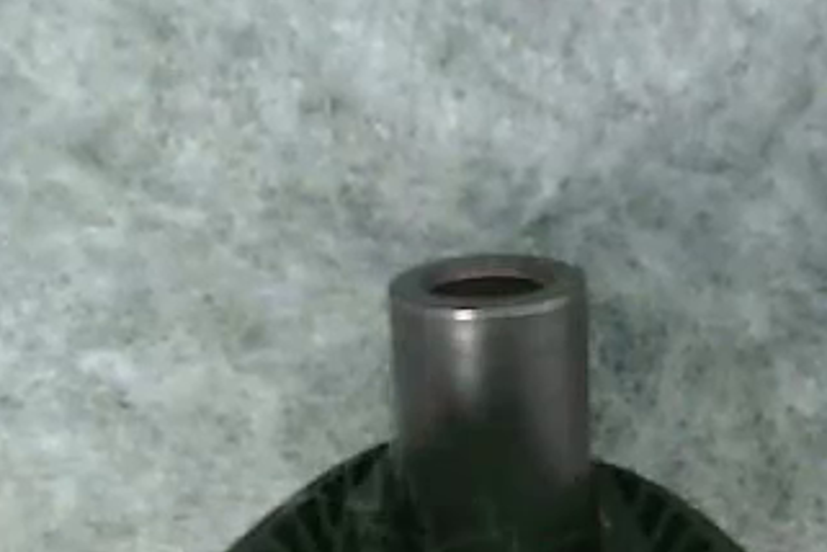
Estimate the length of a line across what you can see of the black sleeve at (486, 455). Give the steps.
Real span ≈ 1.8 cm
Opposite edges: (393, 460), (588, 450)
Apparent span = √((588 − 393)² + (460 − 450)²) = 195 px
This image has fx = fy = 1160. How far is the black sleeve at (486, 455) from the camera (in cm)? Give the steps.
Depth = focal length × real span ÷ apparent span = 1160 × 1.8 ÷ 195 = 10.7 cm
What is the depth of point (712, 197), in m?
0.124
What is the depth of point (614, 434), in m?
0.128
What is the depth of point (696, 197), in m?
0.124
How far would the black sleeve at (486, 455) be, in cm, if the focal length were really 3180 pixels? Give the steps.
Depth = focal length × real span ÷ apparent span = 3180 × 1.8 ÷ 195 = 29.4 cm
